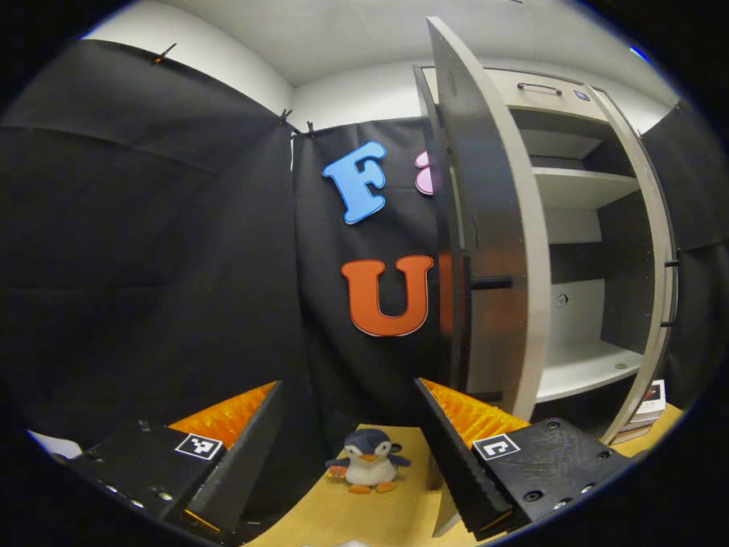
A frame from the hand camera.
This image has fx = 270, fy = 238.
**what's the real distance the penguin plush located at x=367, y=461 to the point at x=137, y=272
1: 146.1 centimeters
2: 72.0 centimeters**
2: 72.0 centimeters

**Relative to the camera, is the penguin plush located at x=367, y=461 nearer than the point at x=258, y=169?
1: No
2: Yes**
2: Yes

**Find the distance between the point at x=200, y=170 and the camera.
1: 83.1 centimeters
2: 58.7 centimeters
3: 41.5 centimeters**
2: 58.7 centimeters

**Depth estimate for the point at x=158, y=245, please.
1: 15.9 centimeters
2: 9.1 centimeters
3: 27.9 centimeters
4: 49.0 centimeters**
4: 49.0 centimeters

